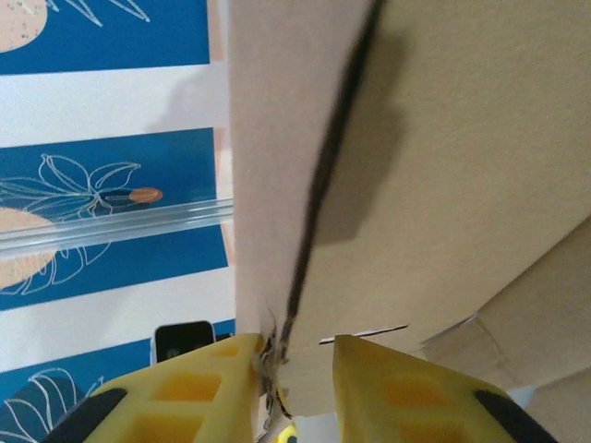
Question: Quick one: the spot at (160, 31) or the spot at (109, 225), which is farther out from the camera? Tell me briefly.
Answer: The spot at (109, 225) is the more distant one.

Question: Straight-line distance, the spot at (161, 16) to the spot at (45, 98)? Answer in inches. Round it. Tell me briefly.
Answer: Best guess: 7 in.

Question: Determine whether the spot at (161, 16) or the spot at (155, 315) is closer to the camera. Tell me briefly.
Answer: the spot at (161, 16)

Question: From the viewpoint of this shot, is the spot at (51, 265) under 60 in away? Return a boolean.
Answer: True

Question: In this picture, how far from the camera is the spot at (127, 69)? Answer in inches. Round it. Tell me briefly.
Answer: About 16 in.

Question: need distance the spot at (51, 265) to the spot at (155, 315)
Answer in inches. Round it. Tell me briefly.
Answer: Around 9 in, point to point.

